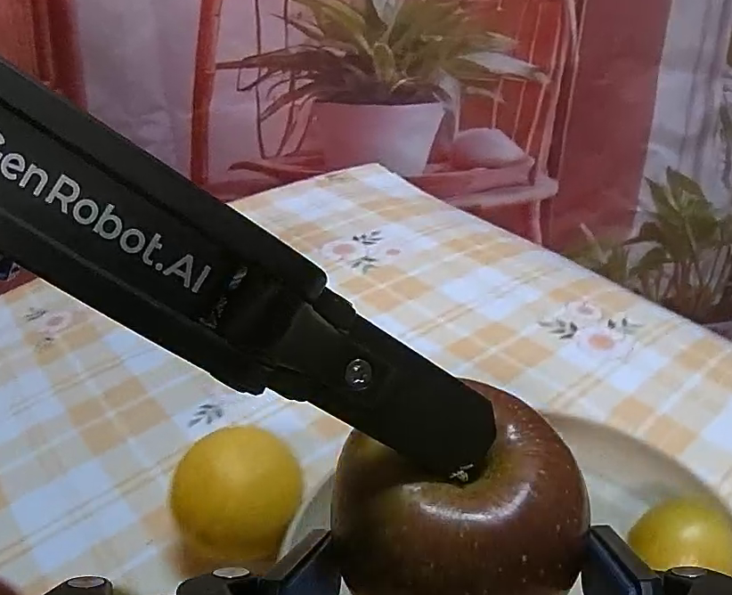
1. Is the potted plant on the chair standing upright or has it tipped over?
The potted plant is standing upright.
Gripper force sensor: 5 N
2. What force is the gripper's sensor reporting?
5 N
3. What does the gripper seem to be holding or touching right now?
It has a dark reddish-brown apple between its fingers.
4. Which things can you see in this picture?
I can see an apple, two round yellow fruits, a plate, a table with a checked floral cloth, a black robot part, a chair and some plants.
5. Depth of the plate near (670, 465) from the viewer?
27.6 centimetres
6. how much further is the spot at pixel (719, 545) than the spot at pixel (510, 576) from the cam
9.9 centimetres
